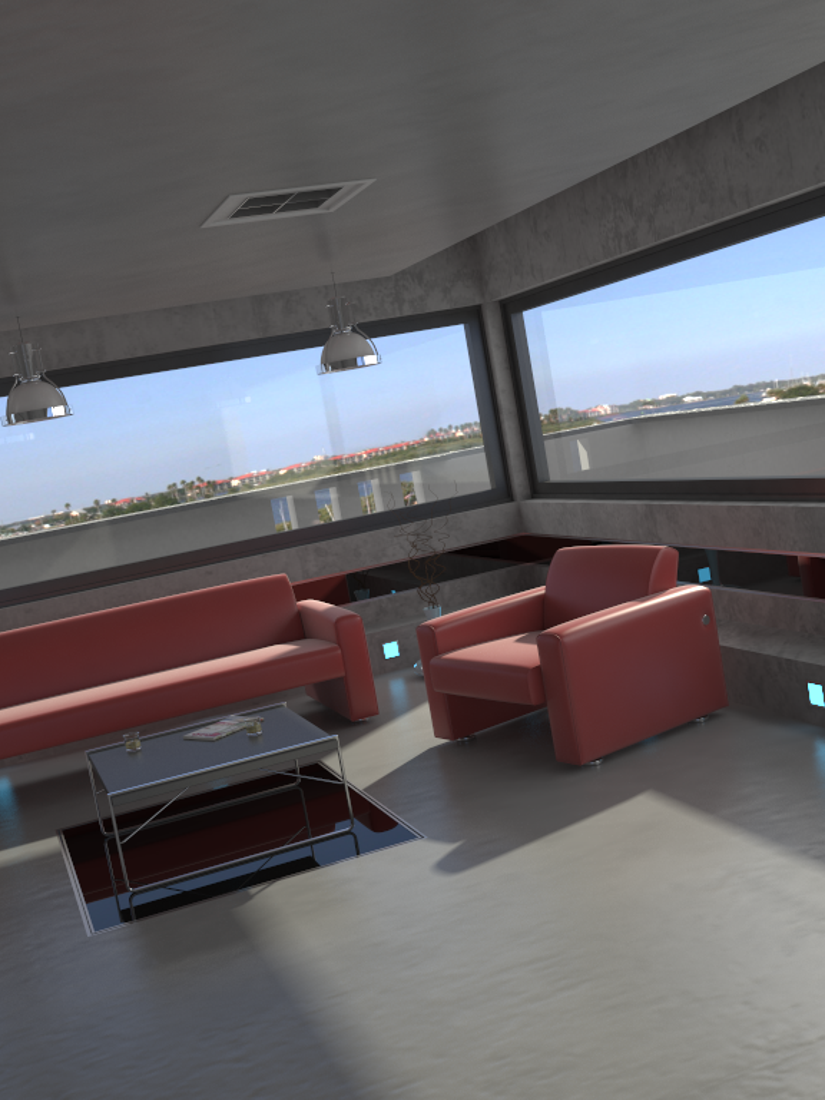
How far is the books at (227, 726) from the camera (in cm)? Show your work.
Opposite edges: (185, 733), (261, 722)
True size ≈ 37.6 cm
Apparent size = √((261 − 185)² + (733 − 722)²) = 77 px
Focal length ≈ 1270 px
Depth = focal length × true size ÷ apparent size = 1270 × 37.6 ÷ 77 = 620.2 cm
